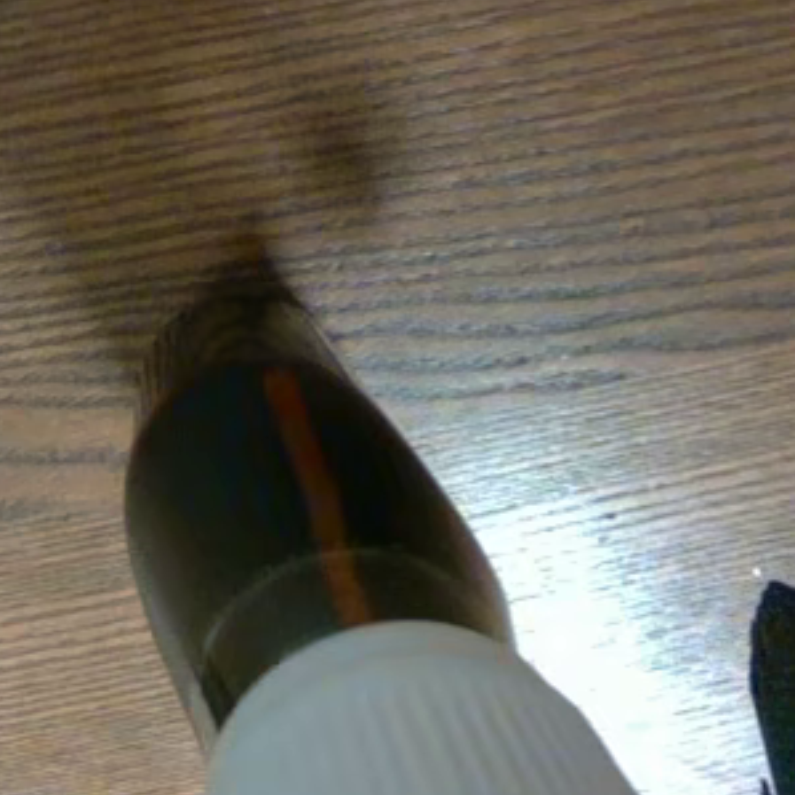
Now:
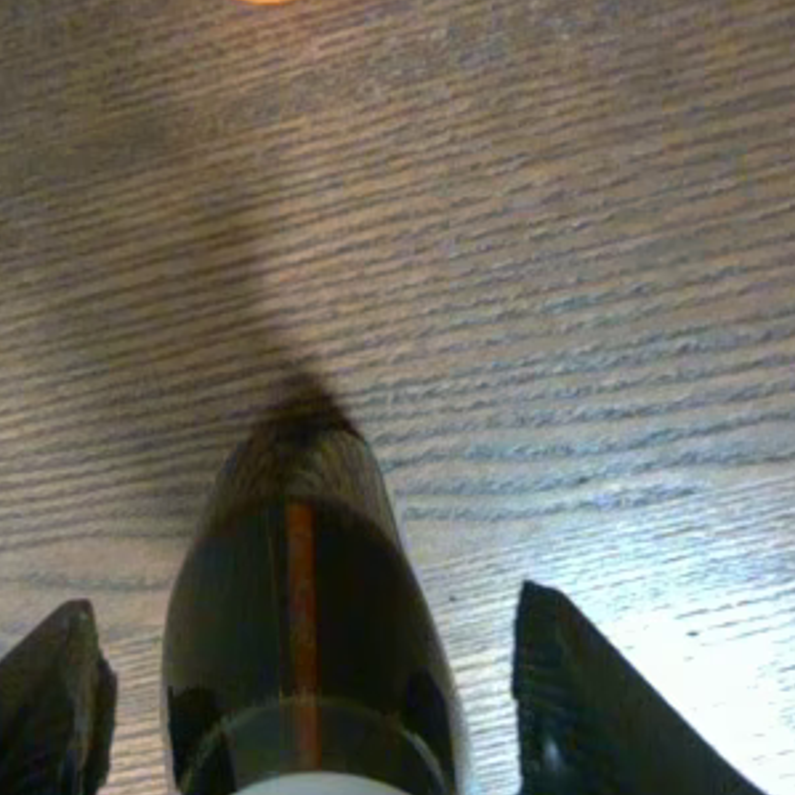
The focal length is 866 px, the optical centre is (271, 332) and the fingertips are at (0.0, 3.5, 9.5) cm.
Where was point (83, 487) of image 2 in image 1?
out of view
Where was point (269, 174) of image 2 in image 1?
[221, 5]
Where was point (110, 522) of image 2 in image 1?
[21, 388]
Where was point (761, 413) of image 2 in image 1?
[698, 301]
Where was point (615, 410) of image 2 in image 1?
[560, 291]
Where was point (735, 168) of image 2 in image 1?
[703, 45]
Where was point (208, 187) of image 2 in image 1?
[152, 14]
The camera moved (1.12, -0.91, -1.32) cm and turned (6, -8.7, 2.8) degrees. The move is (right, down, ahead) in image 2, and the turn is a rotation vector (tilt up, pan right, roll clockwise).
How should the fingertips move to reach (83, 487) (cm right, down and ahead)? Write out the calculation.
Same point in image 1: out of view, so can't triangulate
Estimated depth ≈ 16.3 cm
Right of the camera = (x - centre x) × depth / focal length = (83 - 271) × 16.3 / 866 = -3.5 cm
Down from the camera = (y - centre y) × depth / focal length = (487 - 332) × 16.3 / 866 = 2.9 cm
From the fingertips = (right, down, depth) - fingertips = (-3.5, 2.9, 16.3) - (0.0, 3.5, 9.5) = (-3.5, -0.6, 6.8) cm
Would closing now pinch that exact spot? no
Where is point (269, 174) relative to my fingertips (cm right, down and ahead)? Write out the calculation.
Same point in image 1: (221, 5)
Lens distortion: small
Without the rotation = (221, 5) rotated by (-6, 8.7, -2.8) degrees = (339, 104)
Shift in x = 339 - 269 = 70 px
Pixels from centre = 339 - 271 = 68 px
Depth = (focal length × move right - pixels from centre × move ahead) / shift = (866 × 1.12 - 68 × (-1.32)) / 70 = (969.92 - (-89.76)) / 70 = 1059.68 / 70 = 15.1 cm
Right of the camera = (x - centre x) × depth / focal length = (269 - 271) × 15.1 / 866 = 0.0 cm
Down from the camera = (y - centre y) × depth / focal length = (174 - 332) × 15.1 / 866 = -2.8 cm
From the fingertips = (right, down, depth) - fingertips = (0.0, -2.8, 15.1) - (0.0, 3.5, 9.5) = (0.0, -6.3, 5.6) cm
Would closing now pinch that exact spot? no
